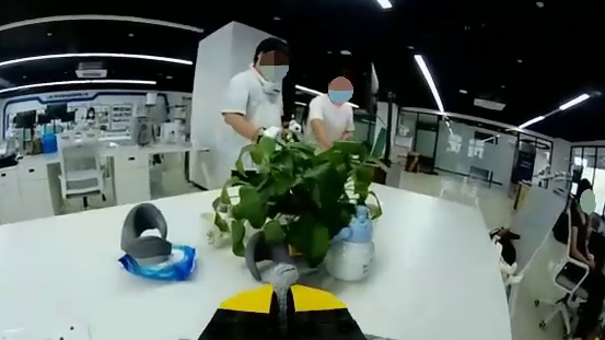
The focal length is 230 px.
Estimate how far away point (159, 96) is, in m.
5.039
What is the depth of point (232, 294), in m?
0.395
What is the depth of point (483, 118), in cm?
481.0
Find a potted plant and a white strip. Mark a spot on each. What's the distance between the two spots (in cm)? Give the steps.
Potted plant: pixel (302, 196), depth ≈ 42.6 cm
White strip: pixel (129, 56), depth ≈ 329.4 cm
Gap across the image ≈ 411.3 cm
Depth gap = 329.4 - 42.6 = 286.8 cm
Total distance = √(gap across the image² + depth gap²) = √(411.3² + 286.8²) = 501.4 cm
